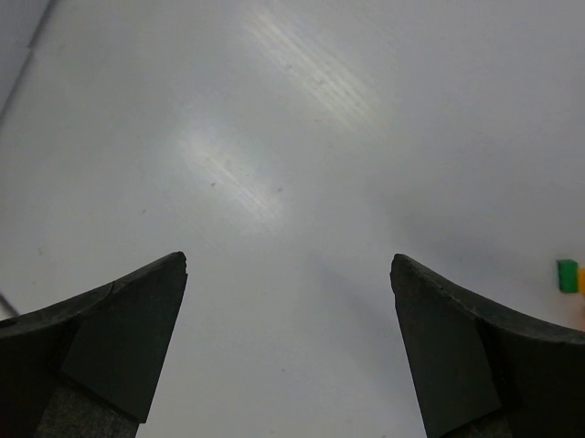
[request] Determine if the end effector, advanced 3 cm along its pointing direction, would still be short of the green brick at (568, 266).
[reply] Yes
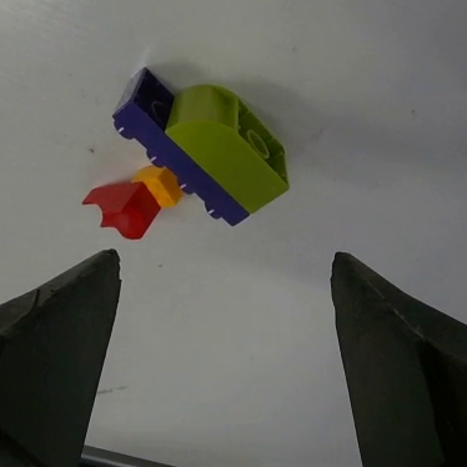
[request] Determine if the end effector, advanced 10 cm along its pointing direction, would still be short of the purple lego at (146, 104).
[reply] No
